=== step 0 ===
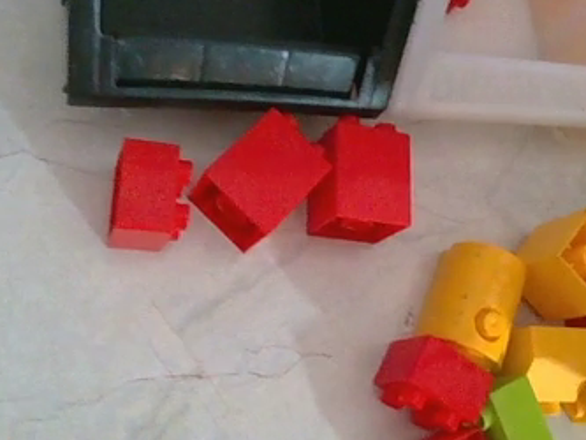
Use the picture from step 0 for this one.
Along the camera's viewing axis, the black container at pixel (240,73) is 250 mm out.
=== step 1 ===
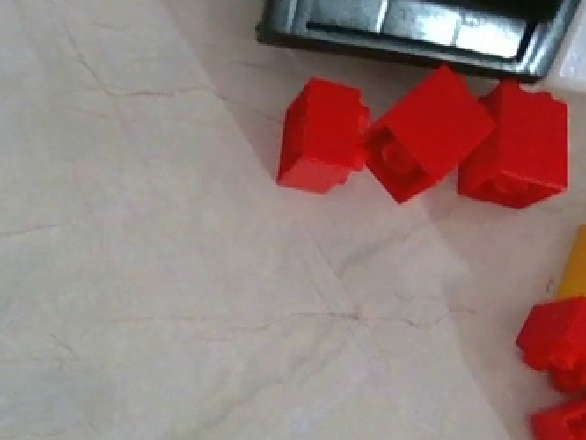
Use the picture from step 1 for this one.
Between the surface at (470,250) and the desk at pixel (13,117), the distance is 179 mm.
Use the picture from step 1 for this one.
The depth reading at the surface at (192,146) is 255 mm.
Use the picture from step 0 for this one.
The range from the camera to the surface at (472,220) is 310 mm.
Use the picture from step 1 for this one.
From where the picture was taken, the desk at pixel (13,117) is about 238 mm away.
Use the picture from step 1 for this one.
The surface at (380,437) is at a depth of 250 mm.
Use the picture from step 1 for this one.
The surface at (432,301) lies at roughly 269 mm from the camera.
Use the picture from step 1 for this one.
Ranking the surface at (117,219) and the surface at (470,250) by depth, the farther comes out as the surface at (470,250).
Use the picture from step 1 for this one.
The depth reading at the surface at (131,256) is 239 mm.
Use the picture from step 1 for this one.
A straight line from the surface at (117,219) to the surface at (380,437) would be 121 mm long.
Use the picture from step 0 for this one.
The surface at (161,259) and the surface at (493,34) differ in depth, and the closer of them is the surface at (161,259).
